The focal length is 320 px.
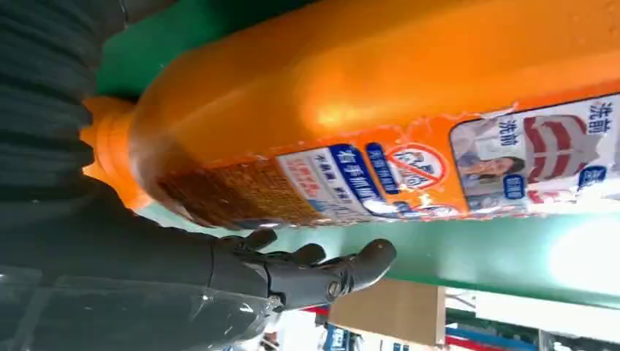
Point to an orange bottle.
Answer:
[381,124]

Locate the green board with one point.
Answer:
(476,252)

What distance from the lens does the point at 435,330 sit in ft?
1.889
